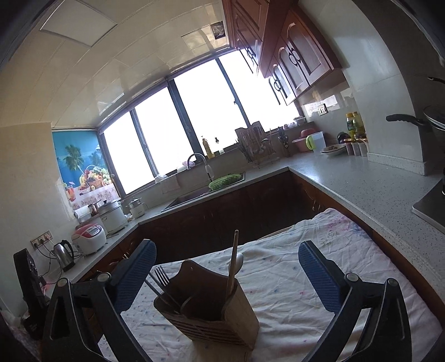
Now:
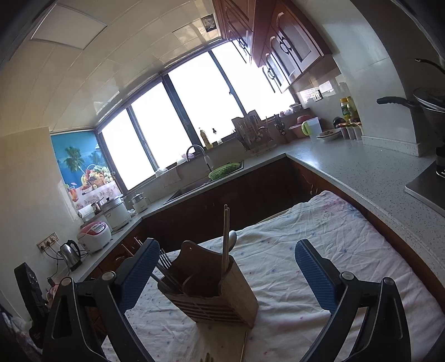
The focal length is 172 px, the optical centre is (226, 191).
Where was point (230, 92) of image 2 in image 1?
[235, 102]
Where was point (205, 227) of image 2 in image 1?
[202, 237]
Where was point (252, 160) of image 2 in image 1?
[254, 172]
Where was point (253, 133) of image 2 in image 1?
[256, 144]
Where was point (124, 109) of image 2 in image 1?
[128, 112]
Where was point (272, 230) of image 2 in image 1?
[275, 248]
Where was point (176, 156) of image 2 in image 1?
[177, 164]
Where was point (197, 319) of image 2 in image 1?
[194, 338]
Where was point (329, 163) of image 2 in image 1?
[334, 180]
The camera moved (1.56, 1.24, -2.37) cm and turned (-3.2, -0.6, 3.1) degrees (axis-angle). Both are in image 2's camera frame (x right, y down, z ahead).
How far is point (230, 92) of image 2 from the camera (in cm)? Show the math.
In image 1: (235, 102)
Lens distortion: too large to triangulate
Depth by eye ≈ 175.9 cm
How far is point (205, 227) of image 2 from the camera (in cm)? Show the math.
In image 1: (202, 237)
Lens distortion: small
With the camera's turn undone = (202, 237) rotated by (3.2, 0.6, -3.1) degrees = (206, 228)
Shift in x = 206 - 205 = 1 px, too small to triangulate
Depth by eye ≈ 147.0 cm
